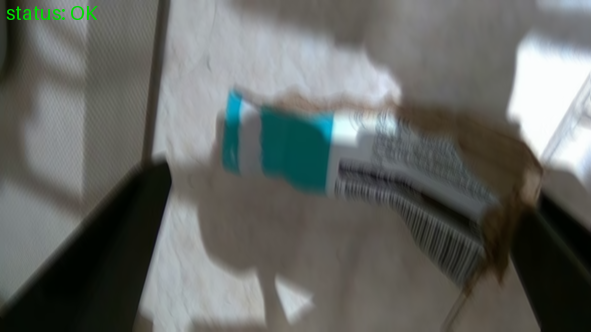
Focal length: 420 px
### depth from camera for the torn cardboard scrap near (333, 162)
5.7 inches

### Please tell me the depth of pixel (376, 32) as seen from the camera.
5.2 inches

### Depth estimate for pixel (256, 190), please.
6.7 inches

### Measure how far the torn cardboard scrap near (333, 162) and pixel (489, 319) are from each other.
3.0 inches

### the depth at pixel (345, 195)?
5.9 inches

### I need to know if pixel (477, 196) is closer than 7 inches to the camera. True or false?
True

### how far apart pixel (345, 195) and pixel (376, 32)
2.2 inches

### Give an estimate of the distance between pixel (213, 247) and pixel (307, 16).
4.3 inches

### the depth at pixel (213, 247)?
7.5 inches

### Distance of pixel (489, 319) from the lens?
5.6 inches

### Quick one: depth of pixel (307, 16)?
5.5 inches

